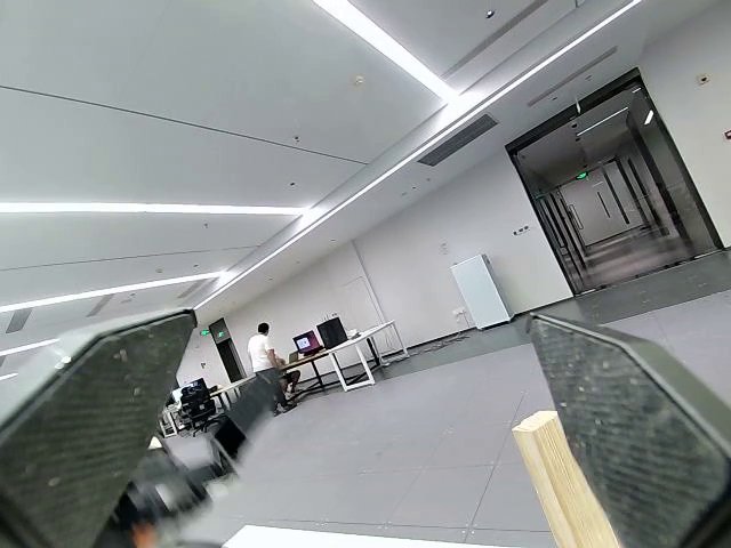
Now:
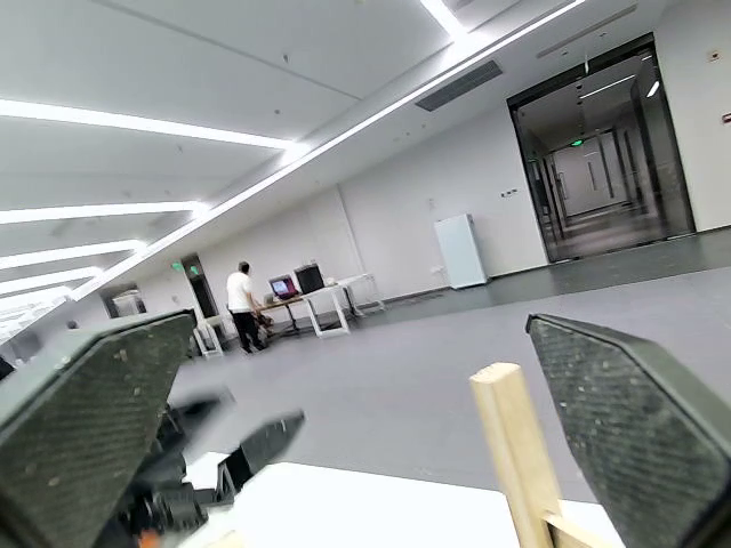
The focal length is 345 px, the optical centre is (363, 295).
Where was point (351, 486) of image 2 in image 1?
out of view
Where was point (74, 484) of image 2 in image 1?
on the gripper
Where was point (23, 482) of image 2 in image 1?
on the gripper
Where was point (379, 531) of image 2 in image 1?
out of view
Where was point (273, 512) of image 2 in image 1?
out of view
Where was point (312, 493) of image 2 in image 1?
out of view
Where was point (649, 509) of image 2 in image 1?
on the gripper
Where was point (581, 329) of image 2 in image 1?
on the gripper
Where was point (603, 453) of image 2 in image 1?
on the gripper
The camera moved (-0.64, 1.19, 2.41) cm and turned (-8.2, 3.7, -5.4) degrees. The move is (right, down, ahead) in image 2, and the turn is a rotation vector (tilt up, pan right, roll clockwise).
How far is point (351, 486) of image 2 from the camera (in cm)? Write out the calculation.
In image 1: out of view, so can't triangulate
Estimated depth ~ 52.4 cm
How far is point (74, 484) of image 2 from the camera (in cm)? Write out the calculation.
In image 1: it moves with the camera, so can't triangulate
Estimated depth ~ 5.6 cm
